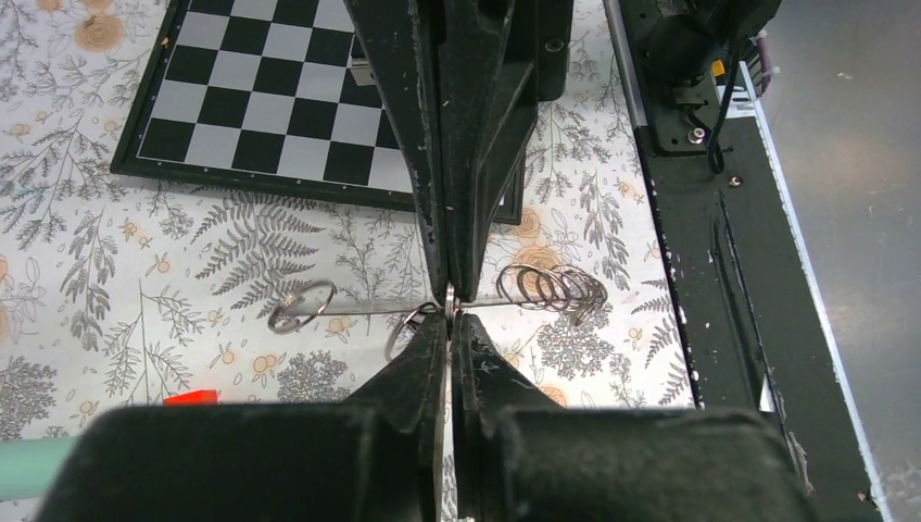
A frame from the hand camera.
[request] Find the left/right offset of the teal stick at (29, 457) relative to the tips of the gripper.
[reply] left: 10.2 in
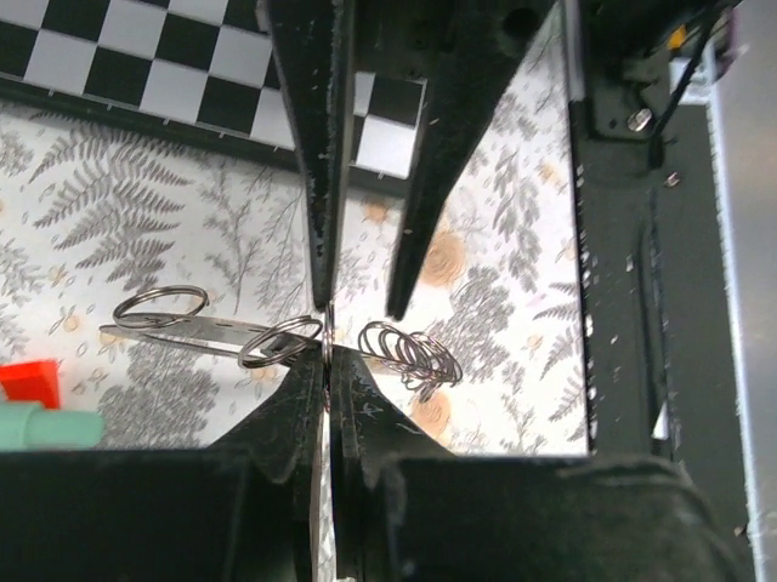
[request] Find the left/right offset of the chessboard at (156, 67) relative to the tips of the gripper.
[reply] left: 4.7 in
